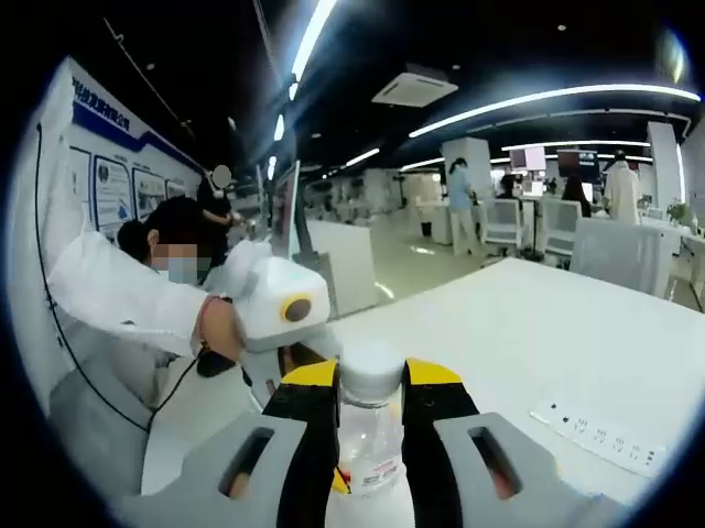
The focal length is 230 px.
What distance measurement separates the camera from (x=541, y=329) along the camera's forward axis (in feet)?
1.227

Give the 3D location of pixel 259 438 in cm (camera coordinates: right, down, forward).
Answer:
(-3.2, 5.5, 4.9)

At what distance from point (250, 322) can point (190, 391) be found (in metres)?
0.382

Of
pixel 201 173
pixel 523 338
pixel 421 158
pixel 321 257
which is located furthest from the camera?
pixel 421 158

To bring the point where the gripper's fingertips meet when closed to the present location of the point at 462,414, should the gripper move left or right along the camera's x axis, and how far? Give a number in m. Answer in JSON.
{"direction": "right", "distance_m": 0.020}

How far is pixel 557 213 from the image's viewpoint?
5.348ft

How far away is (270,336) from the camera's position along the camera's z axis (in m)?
0.152

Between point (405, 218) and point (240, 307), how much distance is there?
536.3 centimetres

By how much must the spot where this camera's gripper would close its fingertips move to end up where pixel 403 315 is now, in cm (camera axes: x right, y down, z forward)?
(8.5, 8.9, 43.3)

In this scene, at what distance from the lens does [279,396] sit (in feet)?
0.228

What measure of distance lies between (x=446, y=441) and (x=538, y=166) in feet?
11.450

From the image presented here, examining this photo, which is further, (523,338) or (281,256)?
(281,256)

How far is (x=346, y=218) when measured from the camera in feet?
17.775

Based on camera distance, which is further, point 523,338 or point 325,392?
point 523,338

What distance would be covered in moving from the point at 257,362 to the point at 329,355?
0.204 feet

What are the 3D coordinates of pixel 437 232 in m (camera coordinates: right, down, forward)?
(1.388, -0.463, 4.281)

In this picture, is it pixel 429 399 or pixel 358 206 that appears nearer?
pixel 429 399

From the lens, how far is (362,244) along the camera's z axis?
2030mm

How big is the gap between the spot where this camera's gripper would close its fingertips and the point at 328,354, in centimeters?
7.7

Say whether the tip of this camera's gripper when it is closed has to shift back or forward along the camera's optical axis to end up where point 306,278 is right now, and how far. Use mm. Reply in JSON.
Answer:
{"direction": "forward", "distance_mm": 35}

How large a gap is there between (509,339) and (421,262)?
3.147m

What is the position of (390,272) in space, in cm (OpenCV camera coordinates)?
(35.6, 21.4, 323.6)

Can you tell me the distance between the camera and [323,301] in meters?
0.172

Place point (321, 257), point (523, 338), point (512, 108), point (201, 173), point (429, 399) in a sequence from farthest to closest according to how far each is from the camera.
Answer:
point (201, 173), point (512, 108), point (321, 257), point (523, 338), point (429, 399)

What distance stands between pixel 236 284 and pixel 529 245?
3.652m

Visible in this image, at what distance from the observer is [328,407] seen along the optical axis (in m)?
0.067

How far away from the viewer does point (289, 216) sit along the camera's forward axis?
507 millimetres
